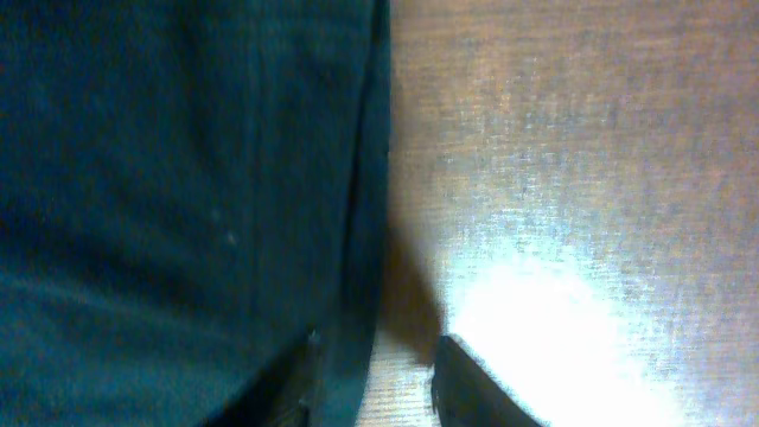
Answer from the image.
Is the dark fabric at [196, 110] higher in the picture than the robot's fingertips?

yes

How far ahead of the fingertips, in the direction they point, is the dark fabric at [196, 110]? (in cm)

1.5 centimetres

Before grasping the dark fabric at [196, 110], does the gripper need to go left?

yes

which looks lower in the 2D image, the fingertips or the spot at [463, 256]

the fingertips

